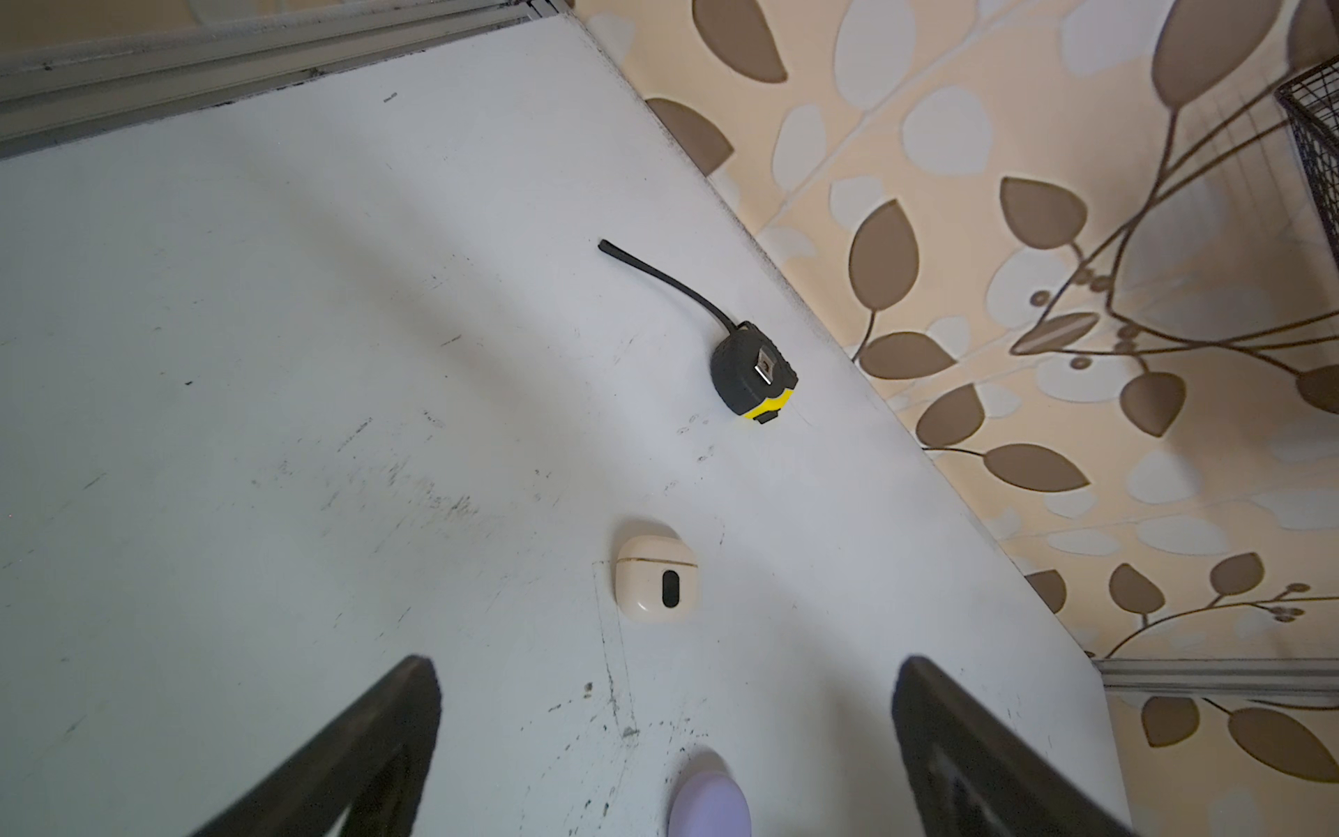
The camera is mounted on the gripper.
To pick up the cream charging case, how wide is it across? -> 5.0cm
